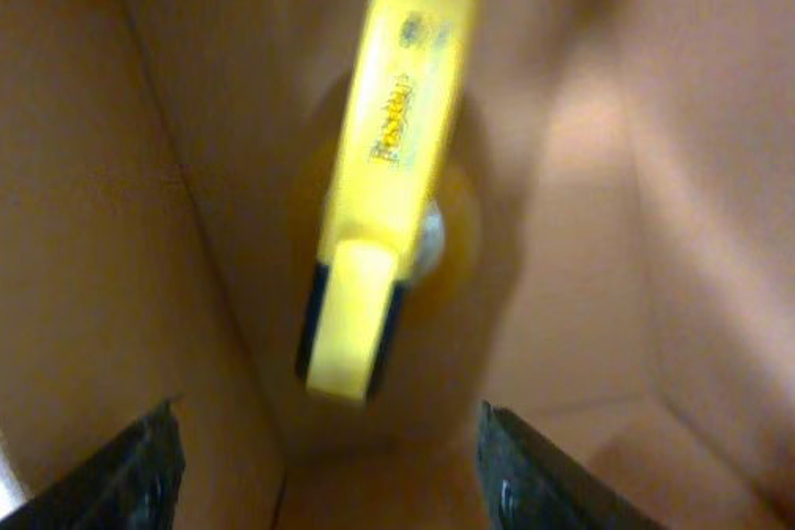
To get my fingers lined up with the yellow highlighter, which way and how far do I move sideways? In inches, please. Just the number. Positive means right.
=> 0.8
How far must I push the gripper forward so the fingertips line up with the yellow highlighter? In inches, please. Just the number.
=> 2.2
